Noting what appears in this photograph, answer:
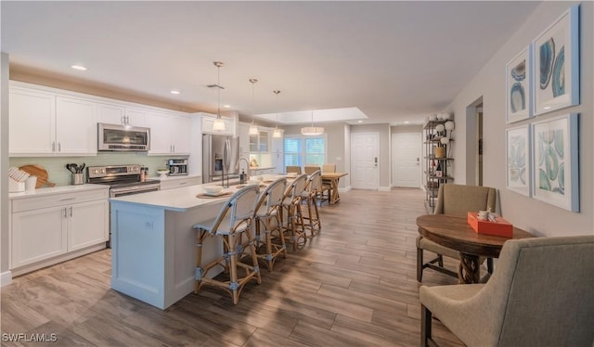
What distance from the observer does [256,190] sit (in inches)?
93.0

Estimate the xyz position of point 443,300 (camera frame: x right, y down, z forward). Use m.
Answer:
(0.78, 0.68, 1.37)

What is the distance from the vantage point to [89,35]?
2.31 m

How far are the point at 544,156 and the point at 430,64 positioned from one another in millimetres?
1774

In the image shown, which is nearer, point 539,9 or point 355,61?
point 539,9

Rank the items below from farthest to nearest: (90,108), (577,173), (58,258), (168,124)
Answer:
(168,124) → (90,108) → (58,258) → (577,173)

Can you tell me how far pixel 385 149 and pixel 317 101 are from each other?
15.6 ft

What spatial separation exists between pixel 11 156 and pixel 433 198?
677 cm

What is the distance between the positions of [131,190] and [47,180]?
3.18 feet

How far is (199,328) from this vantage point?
192 cm

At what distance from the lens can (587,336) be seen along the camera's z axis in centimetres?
106

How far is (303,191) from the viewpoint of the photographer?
3990 mm

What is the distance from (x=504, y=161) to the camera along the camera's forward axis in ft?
8.07

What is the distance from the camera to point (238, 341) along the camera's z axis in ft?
5.87

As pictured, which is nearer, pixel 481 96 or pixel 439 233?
pixel 439 233

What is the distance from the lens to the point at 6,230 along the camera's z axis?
2643mm

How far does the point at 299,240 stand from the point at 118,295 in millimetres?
2297

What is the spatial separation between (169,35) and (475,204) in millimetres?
3370

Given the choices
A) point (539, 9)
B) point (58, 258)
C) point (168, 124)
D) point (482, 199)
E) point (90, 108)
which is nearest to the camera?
point (539, 9)

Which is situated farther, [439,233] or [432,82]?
[432,82]

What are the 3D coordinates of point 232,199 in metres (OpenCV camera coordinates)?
(-0.54, 0.21, 2.13)

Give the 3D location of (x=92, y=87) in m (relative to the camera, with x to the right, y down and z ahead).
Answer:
(-3.18, -1.33, 3.97)

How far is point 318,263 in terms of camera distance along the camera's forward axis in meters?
3.11
